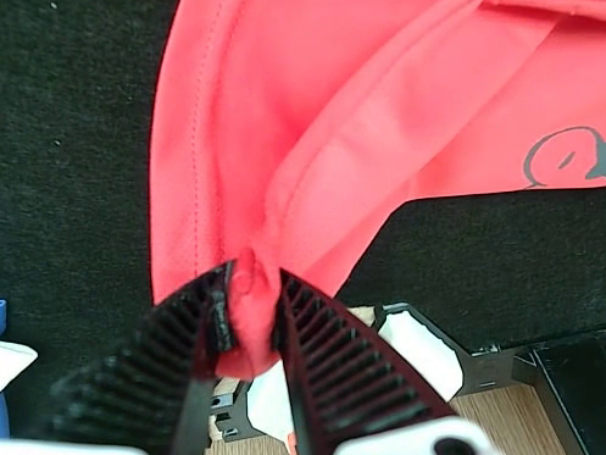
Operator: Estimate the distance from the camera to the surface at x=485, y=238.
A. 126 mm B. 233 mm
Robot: B. 233 mm
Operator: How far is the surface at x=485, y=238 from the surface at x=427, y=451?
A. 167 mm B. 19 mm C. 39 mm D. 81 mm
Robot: A. 167 mm
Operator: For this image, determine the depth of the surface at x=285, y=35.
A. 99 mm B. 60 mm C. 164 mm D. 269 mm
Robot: C. 164 mm
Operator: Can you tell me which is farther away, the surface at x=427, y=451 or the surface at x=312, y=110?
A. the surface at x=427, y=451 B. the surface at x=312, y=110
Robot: B. the surface at x=312, y=110
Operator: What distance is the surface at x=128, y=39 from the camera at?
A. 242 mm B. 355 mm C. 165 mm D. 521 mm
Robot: C. 165 mm
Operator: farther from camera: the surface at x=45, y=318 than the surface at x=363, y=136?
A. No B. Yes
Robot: B. Yes
